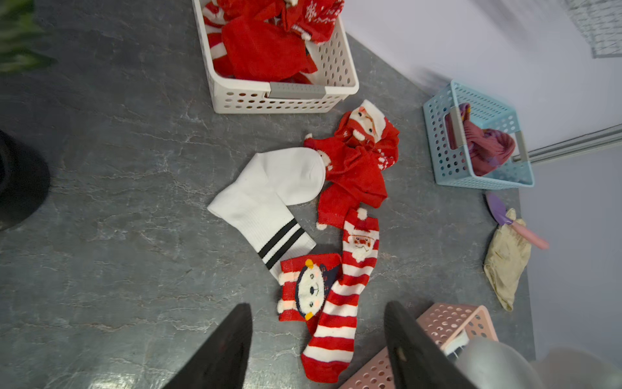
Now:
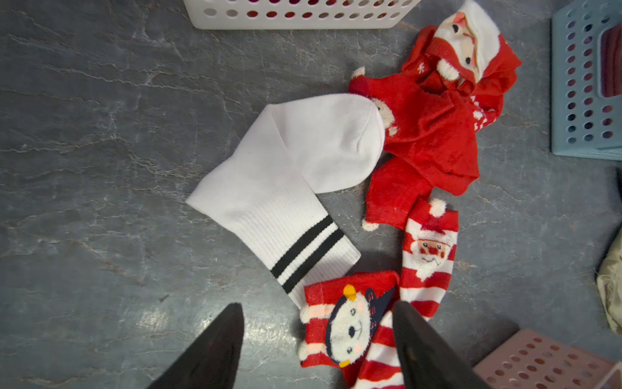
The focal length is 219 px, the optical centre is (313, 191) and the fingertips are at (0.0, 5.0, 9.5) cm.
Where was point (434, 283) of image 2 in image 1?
[365, 264]
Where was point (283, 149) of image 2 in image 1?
[266, 178]
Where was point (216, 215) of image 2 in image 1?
[225, 216]
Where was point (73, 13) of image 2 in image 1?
[149, 105]
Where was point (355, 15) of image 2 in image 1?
[304, 107]
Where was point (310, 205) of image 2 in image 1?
[283, 211]
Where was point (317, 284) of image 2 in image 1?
[289, 259]
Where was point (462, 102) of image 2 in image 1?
[365, 152]
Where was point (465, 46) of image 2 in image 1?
[366, 123]
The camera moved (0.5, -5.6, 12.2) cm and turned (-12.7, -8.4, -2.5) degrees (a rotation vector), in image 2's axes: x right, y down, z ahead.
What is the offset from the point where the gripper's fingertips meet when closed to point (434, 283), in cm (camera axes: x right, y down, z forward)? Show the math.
Same point in image 1: (365, 264)
Lens distortion: small
Corrected for the turn = (365, 264) rotated by (12.7, 8.4, 2.5) degrees = (395, 218)
Disparity in y = 218 − 283 = -65 px
Pixels from centre = 218 − 191 = 27 px
Depth = (focal length × move down − pixels from centre × move ahead) ÷ disparity = (219 × (-5.6) − 27 × 12.2) ÷ (-65) = (-1226.4 − 329.4) ÷ (-65) = -1555.8 ÷ (-65) = 23.9 cm
Right of the camera ≈ 13.1 cm
Down from the camera ≈ 9.5 cm
From the fingertips = (right, down, depth) − fingertips = (13.1, 9.5, 23.9) − (0.0, 5.0, 9.5) = (13.1, 4.5, 14.4) cm
If I closed now, would that point be between the fingertips? no
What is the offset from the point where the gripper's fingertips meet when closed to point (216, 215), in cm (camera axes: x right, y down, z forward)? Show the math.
Same point in image 1: (225, 216)
Lens distortion: small
Corrected for the turn = (225, 216) rotated by (12.7, 8.4, 2.5) degrees = (261, 164)
Disparity in y = 164 − 215 = -51 px
Pixels from centre = 164 − 191 = -27 px
Depth = (focal length × move down − pixels from centre × move ahead) ÷ disparity = (219 × (-5.6) − (-27) × 12.2) ÷ (-51) = (-1226.4 − (-329.4)) ÷ (-51) = -897 ÷ (-51) = 17.6 cm
Right of the camera = (x − centre x) × depth ÷ focal length = (216 − 313) × 17.6 ÷ 219 = -7.8 cm
Down from the camera = (y − centre y) × depth ÷ focal length = (215 − 191) × 17.6 ÷ 219 = 1.9 cm
From the fingertips = (right, down, depth) − fingertips = (-7.8, 1.9, 17.6) − (0.0, 5.0, 9.5) = (-7.8, -3.1, 8.1) cm
If I closed now, would that point be between the fingertips? no
